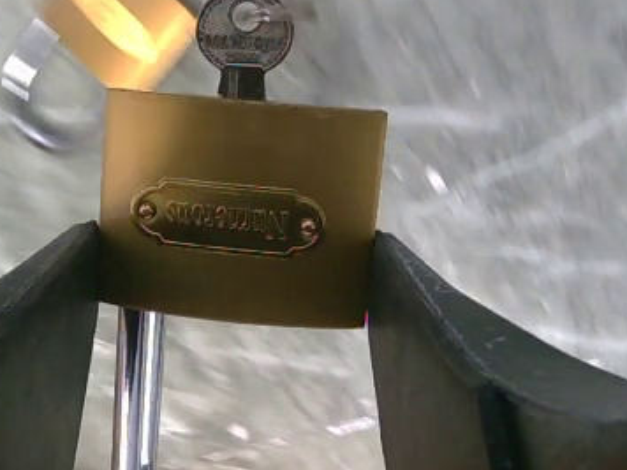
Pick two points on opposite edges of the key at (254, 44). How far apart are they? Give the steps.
Physical span ~ 1.9 cm
Edges: (199, 44), (291, 44)
Apparent span = 291 - 199 = 92 px
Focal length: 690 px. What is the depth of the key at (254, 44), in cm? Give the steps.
Depth = focal length * physical span / apparent span = 690 * 1.9 / 92 = 14.2 cm
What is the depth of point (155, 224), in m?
0.14
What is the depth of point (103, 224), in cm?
14.1
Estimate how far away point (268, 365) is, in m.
0.30
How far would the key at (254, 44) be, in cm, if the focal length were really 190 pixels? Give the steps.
Depth = focal length * physical span / apparent span = 190 * 1.9 / 92 = 3.9 cm
